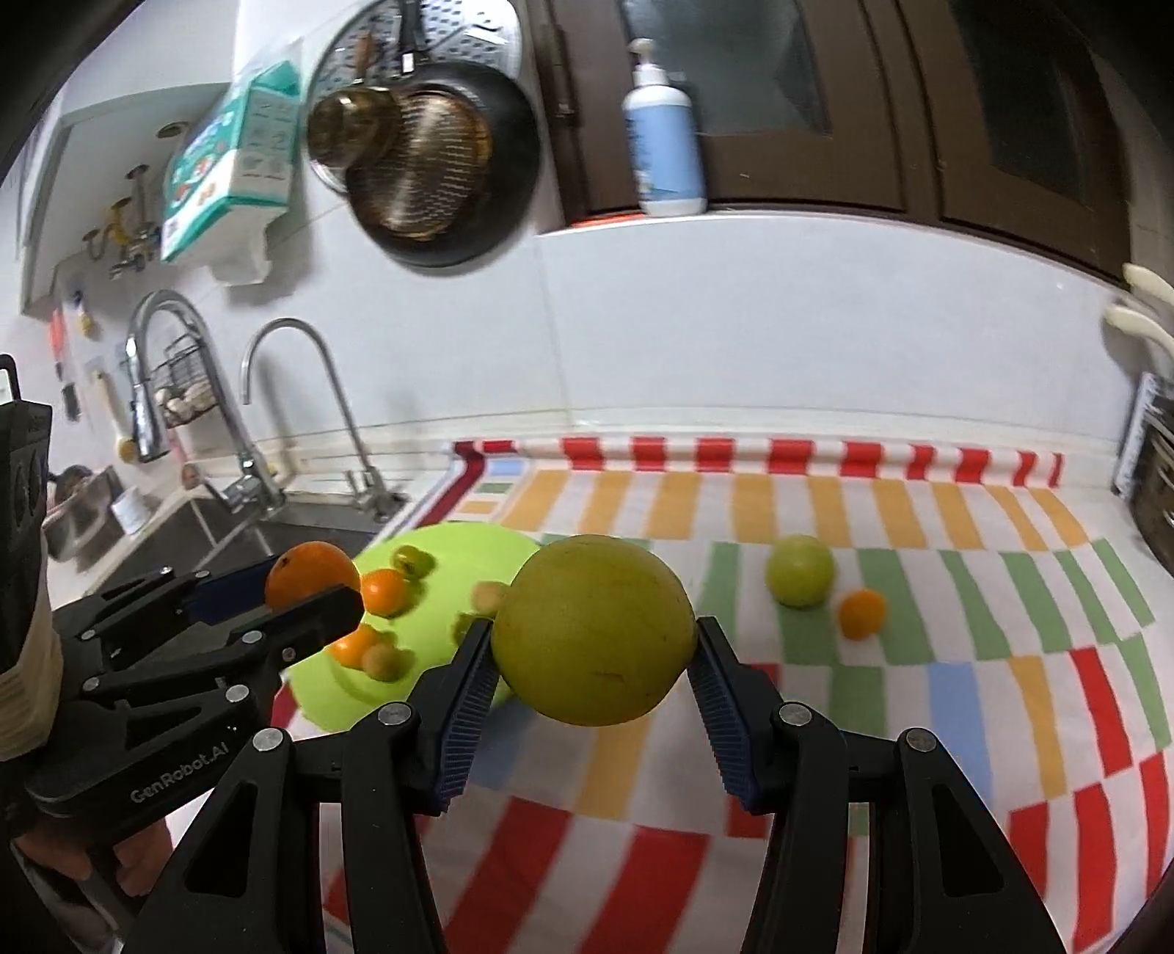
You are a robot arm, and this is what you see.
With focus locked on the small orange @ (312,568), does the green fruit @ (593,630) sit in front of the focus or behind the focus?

in front of the focus

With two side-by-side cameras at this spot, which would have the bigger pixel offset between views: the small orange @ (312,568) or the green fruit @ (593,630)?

the green fruit

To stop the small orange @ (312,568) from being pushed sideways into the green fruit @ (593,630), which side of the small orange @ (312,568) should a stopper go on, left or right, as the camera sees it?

right

